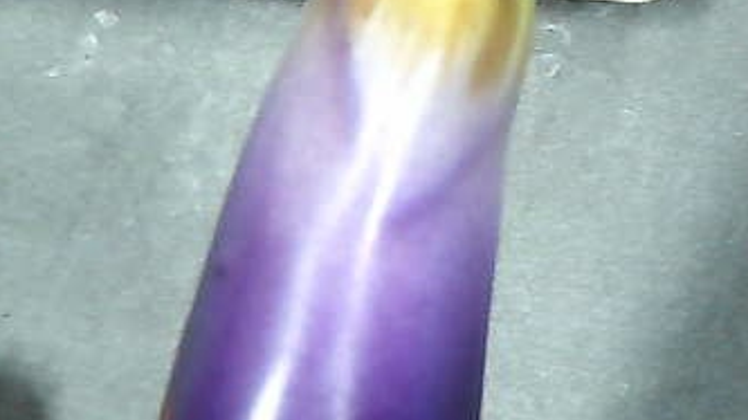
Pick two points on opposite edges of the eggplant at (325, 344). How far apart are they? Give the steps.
Physical span ≈ 3.1 cm
Opposite edges: (185, 331), (483, 359)
Apparent span = √((483 - 185)² + (359 - 331)²) = 299 px
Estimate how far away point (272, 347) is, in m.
0.10
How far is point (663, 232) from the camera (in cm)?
31.8
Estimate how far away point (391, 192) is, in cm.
9.5
